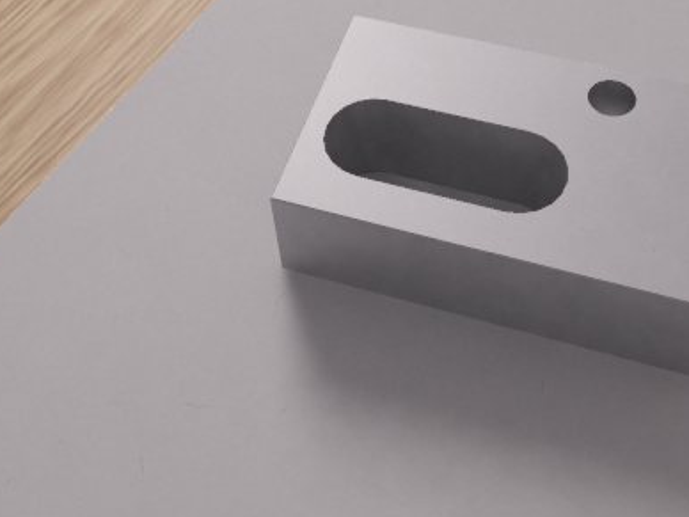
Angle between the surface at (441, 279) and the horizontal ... 90 deg
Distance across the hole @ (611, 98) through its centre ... 1.7 centimetres
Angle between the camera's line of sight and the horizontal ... 58 deg
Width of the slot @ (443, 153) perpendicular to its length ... 3.7 centimetres
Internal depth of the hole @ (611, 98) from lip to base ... 0.8 centimetres
